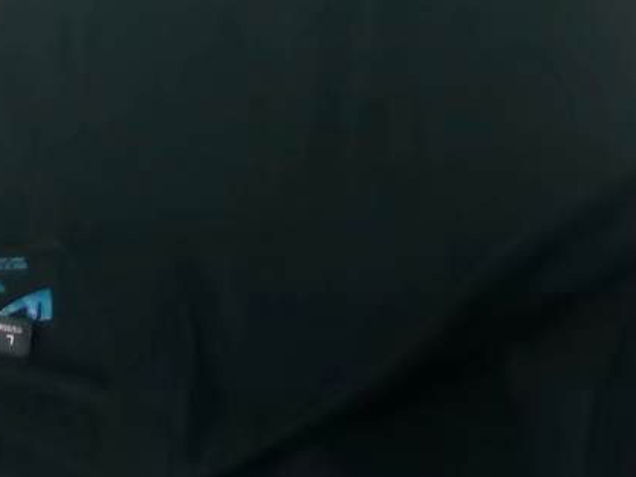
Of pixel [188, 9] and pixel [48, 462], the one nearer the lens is pixel [48, 462].
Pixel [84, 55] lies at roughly 41.1 centimeters from the camera.
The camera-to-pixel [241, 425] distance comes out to 28.0 centimeters.
